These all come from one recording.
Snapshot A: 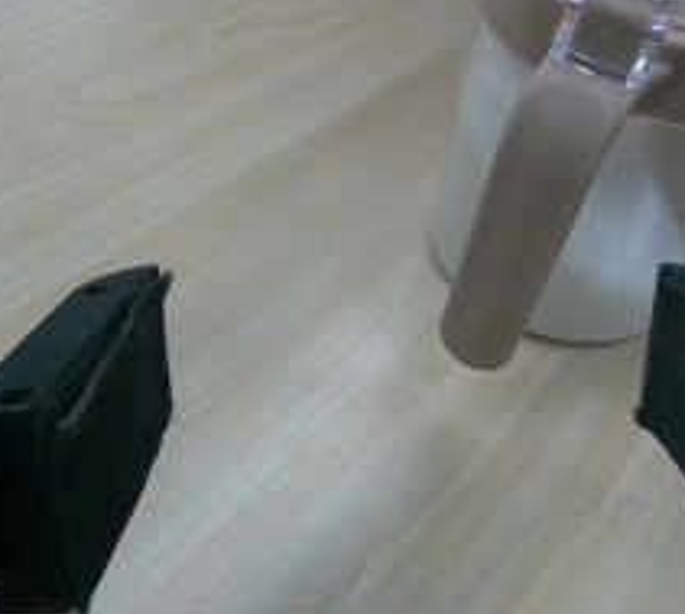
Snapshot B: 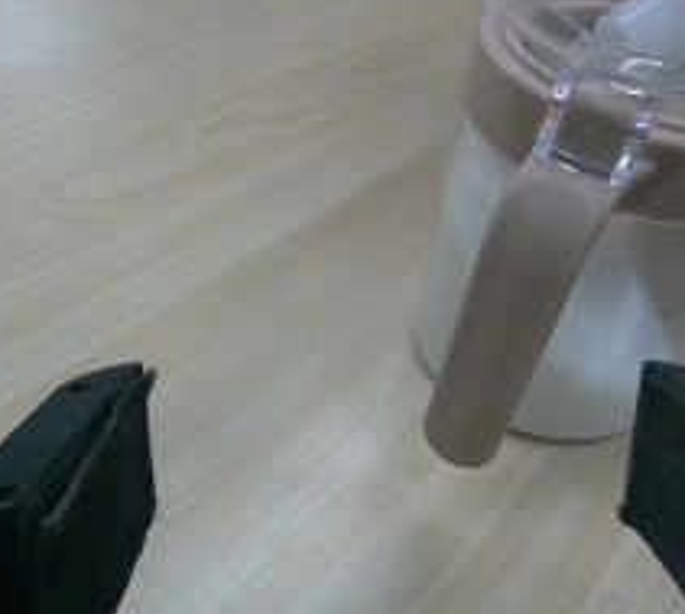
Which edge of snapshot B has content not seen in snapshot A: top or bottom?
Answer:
top
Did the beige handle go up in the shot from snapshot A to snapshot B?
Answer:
no
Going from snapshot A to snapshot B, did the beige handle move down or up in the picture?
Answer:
down
